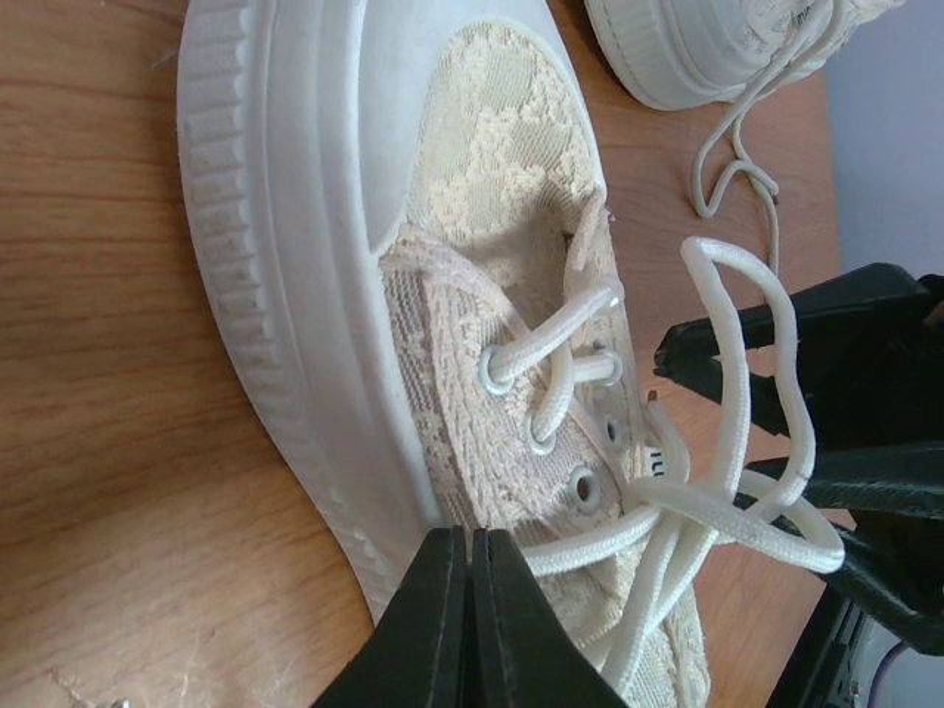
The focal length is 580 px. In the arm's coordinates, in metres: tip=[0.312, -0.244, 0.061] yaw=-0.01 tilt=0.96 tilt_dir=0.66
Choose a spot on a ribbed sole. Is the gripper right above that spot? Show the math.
Ribbed sole: at (224, 47)
Spot straight below the gripper: (364, 539)
Gap right in the image: about -0.034 m
Gap up in the image: about 0.084 m
Image right, in the arm's axes = (cos(yaw), sin(yaw)) = (cos(-0.01), sin(-0.01)) = (1.000, -0.010)
Image up, in the arm's axes = (-sin(yaw), cos(yaw)) = (0.010, 1.000)
Move = gap right * image right + gap up * image up = -0.034 * (1.000, -0.010) + 0.084 * (0.010, 1.000) = (-0.033, 0.084) m
New position = tip + move = (0.312, -0.244) + (-0.033, 0.084) = (0.279, -0.160) m
Distance to move = sqrt((-0.033)^2 + 0.084^2) = 0.090 m
Lined up (within 0.02 m)? 0.090 >= 0.02, so no
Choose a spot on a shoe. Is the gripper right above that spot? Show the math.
Shoe: at (394, 191)
Spot straight below the gripper: (364, 539)
Gap right in the image: about -0.016 m (measured parallel to the ground, though from here the point appears right of the landing spot)
Gap up in the image: about 0.059 m
Image right, in the arm's axes = (cos(yaw), sin(yaw)) = (cos(-0.01), sin(-0.01)) = (1.000, -0.010)
Image up, in the arm's axes = (-sin(yaw), cos(yaw)) = (0.010, 1.000)
Move = gap right * image right + gap up * image up = -0.016 * (1.000, -0.010) + 0.059 * (0.010, 1.000) = (-0.015, 0.059) m
New position = tip + move = (0.312, -0.244) + (-0.015, 0.059) = (0.297, -0.185) m
Distance to move = sqrt((-0.015)^2 + 0.059^2) = 0.061 m
Lined up (within 0.02 m)? 0.061 >= 0.02, so no
